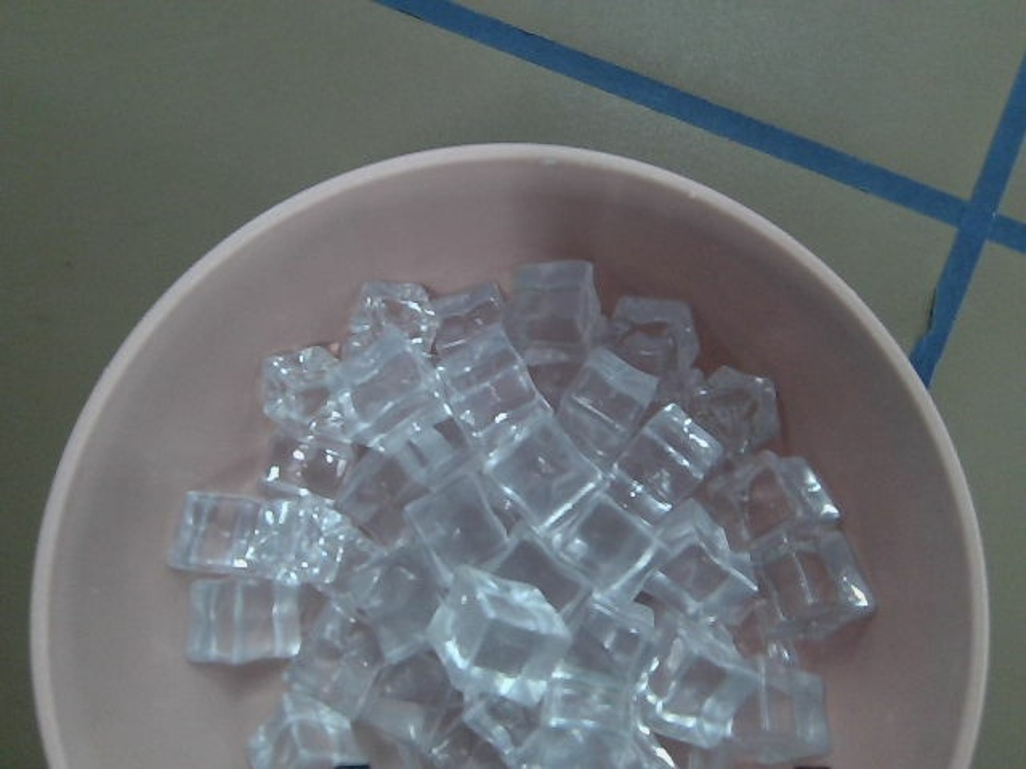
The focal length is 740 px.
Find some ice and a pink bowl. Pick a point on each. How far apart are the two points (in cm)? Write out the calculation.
Ice: at (244, 620), depth ≈ 20.3 cm
Pink bowl: at (446, 220), depth ≈ 18.6 cm
Offset in the image plane ≈ 12.0 cm
Depth offset = 20.3 - 18.6 = 1.7 cm
Distance = √(offset in the image plane² + depth offset²) = √(12.0² + 1.7²) = 12.1 cm
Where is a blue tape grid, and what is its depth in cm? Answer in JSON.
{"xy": [978, 220], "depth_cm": 25.9}
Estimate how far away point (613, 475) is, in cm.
20.1
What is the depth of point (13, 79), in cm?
26.5
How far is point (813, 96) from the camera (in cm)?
26.2
